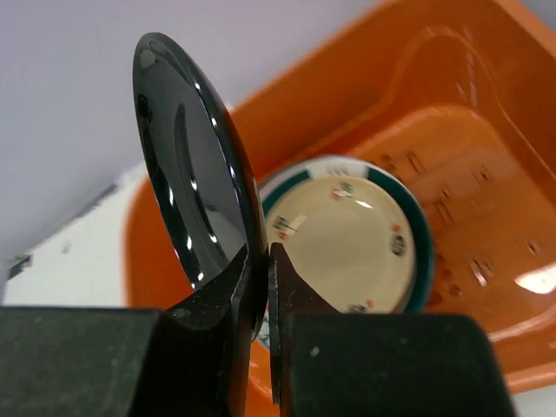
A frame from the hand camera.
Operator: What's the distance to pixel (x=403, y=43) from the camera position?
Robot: 322 mm
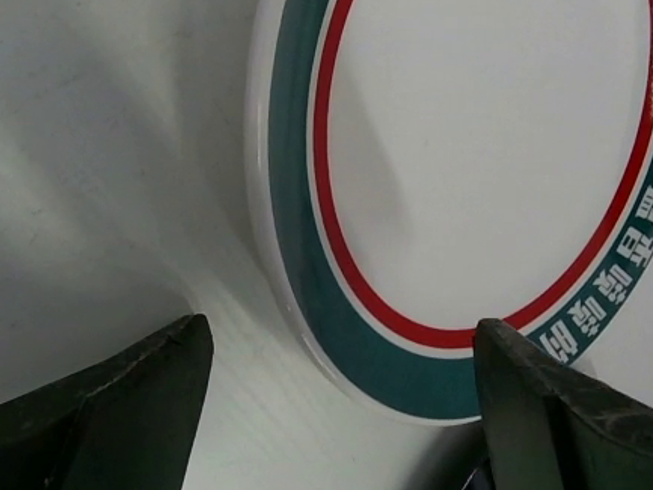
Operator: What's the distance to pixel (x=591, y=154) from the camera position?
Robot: 222 mm
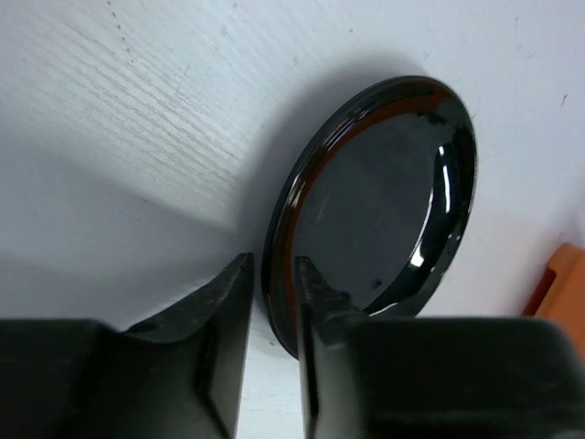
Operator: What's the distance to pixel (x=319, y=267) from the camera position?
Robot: 172 mm
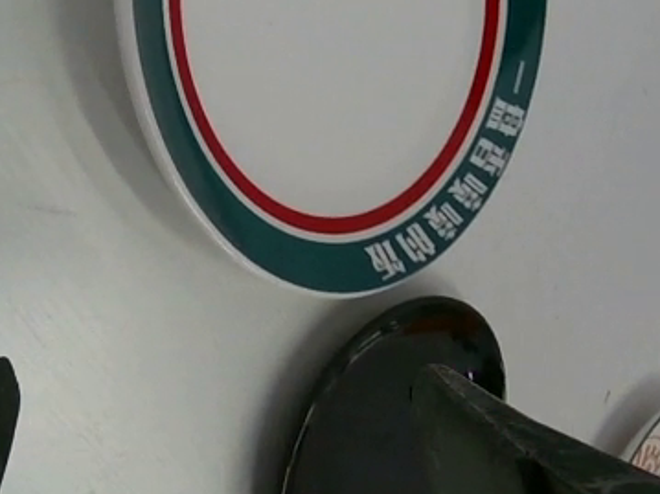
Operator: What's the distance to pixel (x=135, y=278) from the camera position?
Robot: 222 mm
